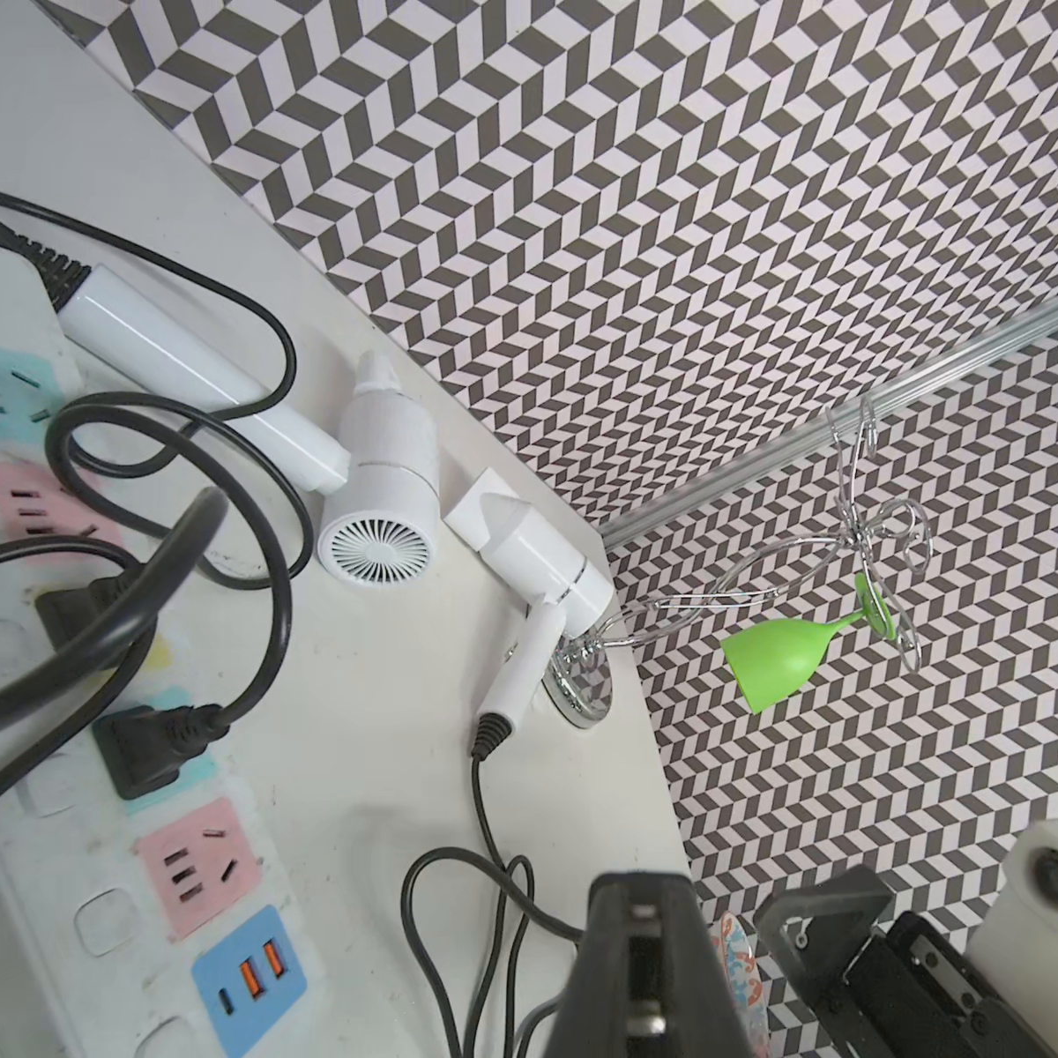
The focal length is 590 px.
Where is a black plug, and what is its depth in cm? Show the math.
Pixel: (147, 740)
Edges: (105, 763), (216, 718)
Size in the image = √((216 - 105)² + (763 - 718)²) = 120 px
True size ≈ 4.2 cm
Distance from the camera = focal length × true size / size in the image = 590 × 4.2 / 120 = 20.6 cm
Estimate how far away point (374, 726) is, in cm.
35.8
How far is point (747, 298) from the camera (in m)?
0.699
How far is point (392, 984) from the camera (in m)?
0.301
